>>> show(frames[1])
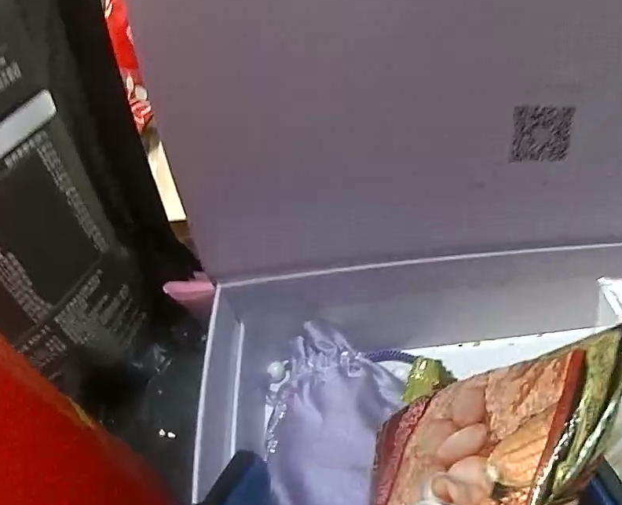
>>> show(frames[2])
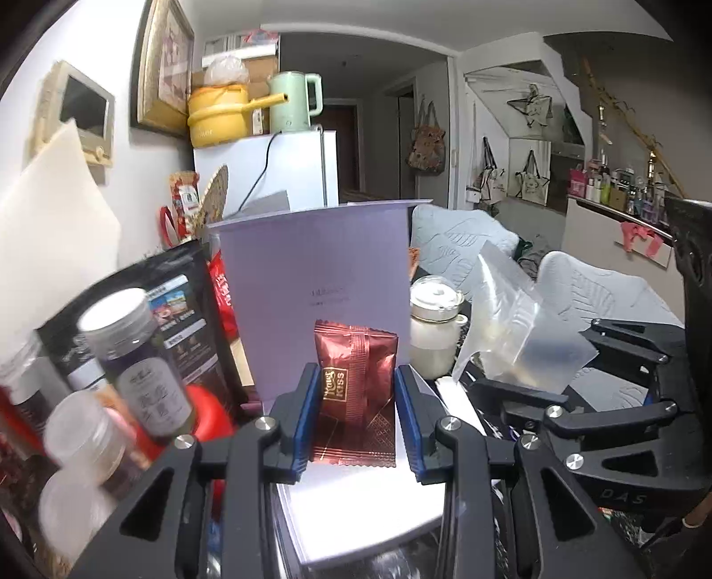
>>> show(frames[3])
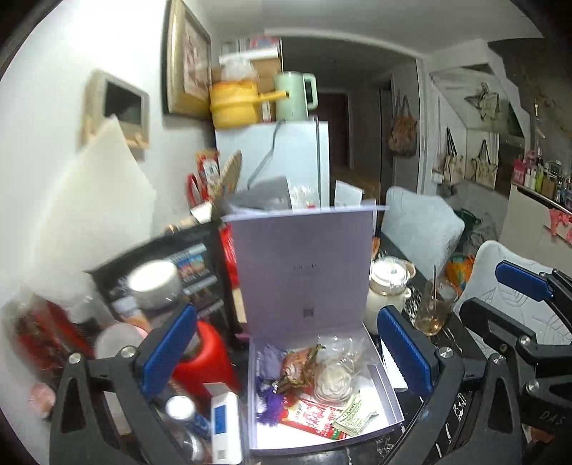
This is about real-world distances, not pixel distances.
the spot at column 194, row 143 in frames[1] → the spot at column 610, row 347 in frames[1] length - 11.7 centimetres
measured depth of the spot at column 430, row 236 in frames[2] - 85.6 centimetres
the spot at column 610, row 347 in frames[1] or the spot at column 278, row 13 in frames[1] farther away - The spot at column 278, row 13 in frames[1]
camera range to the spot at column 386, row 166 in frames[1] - 13.6 centimetres
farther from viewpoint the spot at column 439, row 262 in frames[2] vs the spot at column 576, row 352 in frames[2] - The spot at column 439, row 262 in frames[2]
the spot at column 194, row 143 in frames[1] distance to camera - 13.4 centimetres
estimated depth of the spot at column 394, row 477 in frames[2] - 28.4 centimetres
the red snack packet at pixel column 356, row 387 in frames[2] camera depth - 11.2 centimetres
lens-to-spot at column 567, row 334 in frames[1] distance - 18.0 centimetres
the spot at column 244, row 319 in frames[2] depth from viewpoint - 29.3 centimetres
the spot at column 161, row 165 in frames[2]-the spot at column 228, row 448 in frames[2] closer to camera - The spot at column 228, row 448 in frames[2]
